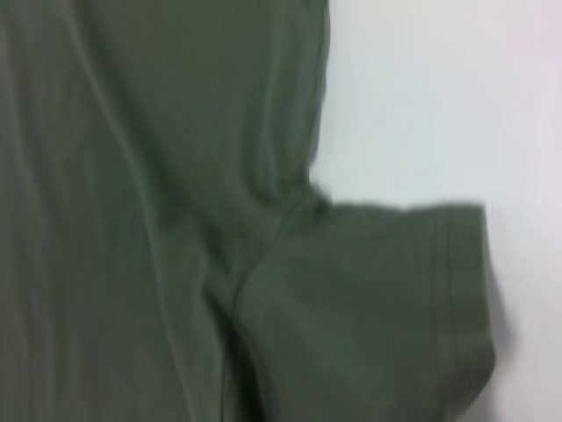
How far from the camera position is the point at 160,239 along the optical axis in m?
0.328

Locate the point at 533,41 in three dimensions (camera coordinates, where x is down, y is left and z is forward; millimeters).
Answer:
(-83, -120, 260)

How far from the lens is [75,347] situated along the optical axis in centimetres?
33.9

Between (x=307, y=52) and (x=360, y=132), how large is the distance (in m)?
0.066

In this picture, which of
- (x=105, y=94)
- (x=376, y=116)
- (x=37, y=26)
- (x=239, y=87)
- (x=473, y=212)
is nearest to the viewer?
(x=473, y=212)

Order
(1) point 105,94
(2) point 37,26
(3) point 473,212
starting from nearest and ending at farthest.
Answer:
(3) point 473,212 < (1) point 105,94 < (2) point 37,26

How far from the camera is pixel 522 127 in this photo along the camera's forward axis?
0.824 feet

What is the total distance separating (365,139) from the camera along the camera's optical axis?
0.942 ft

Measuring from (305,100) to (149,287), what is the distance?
0.146 metres

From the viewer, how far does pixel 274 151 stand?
31.0 centimetres

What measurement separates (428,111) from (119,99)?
0.737 feet

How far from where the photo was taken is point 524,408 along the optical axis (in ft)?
0.723

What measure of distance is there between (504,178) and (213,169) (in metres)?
0.166

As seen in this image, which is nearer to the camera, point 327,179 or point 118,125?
point 327,179

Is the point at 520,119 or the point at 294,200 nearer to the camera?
the point at 520,119

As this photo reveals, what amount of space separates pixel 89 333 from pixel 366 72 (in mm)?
232

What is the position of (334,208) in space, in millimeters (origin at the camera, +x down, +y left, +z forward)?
(-2, -26, 284)

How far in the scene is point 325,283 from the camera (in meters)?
0.273

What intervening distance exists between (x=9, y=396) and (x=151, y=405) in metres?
0.121

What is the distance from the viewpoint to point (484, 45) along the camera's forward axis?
271 millimetres

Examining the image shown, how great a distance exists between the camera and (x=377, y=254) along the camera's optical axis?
265 mm

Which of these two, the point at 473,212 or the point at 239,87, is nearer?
the point at 473,212

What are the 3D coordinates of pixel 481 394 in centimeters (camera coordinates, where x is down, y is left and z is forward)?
(7.8, -8.3, 22.9)
